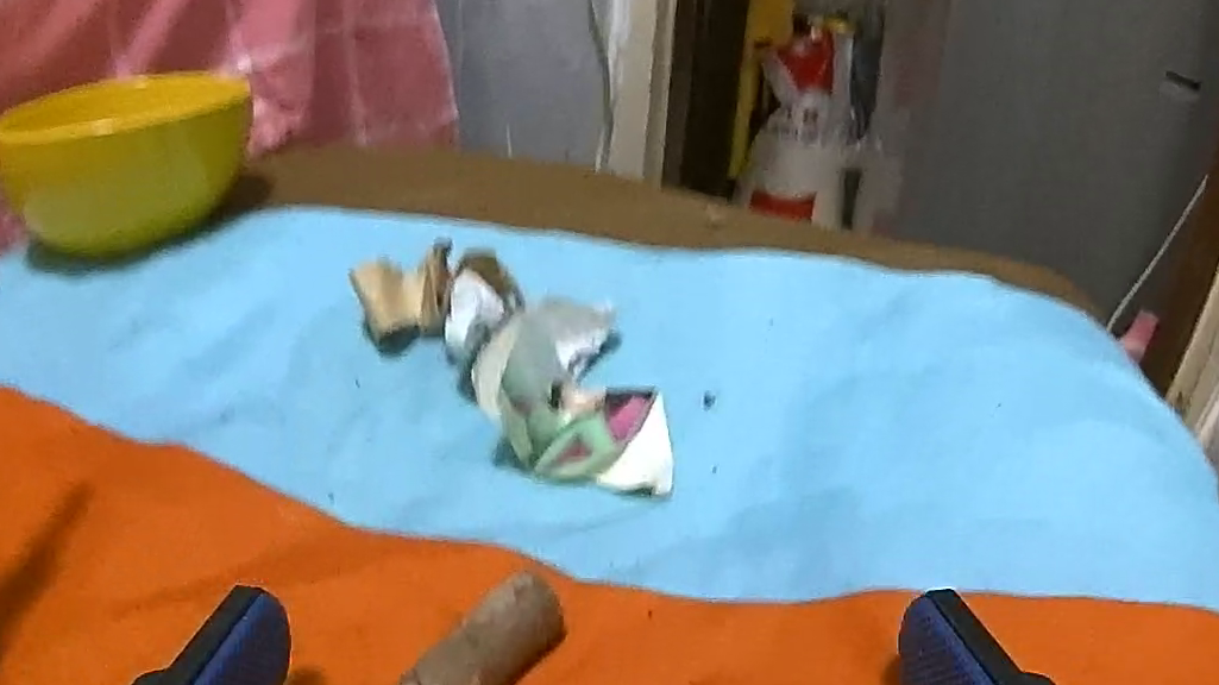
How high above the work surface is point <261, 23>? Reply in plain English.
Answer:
It's 74 millimetres up.
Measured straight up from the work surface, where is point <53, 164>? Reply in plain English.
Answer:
Its height is 59 millimetres.
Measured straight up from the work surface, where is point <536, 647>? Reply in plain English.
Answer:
It's 0 millimetres up.
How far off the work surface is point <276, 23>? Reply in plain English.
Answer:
Its height is 71 millimetres.
